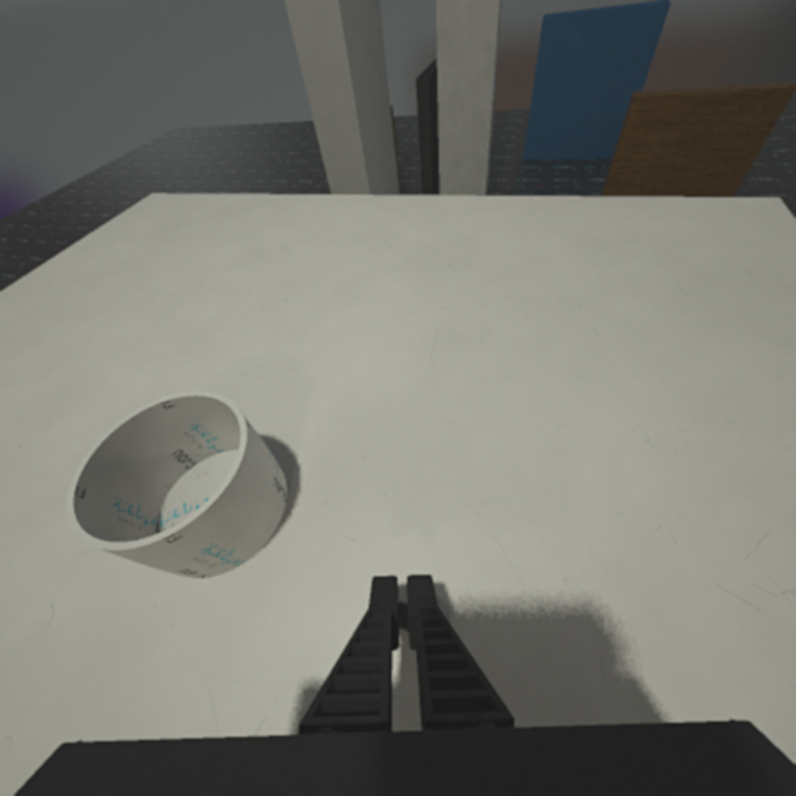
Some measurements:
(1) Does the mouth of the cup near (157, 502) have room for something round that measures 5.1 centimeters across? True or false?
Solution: true
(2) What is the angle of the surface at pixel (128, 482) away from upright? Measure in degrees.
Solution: around 2°
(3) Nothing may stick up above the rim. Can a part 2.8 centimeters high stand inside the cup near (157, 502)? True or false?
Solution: true
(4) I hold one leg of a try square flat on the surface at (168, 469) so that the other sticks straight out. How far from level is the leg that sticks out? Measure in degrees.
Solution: around 3°
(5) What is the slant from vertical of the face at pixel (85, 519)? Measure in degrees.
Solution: around 0°
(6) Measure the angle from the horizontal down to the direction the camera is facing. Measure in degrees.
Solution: around 51°
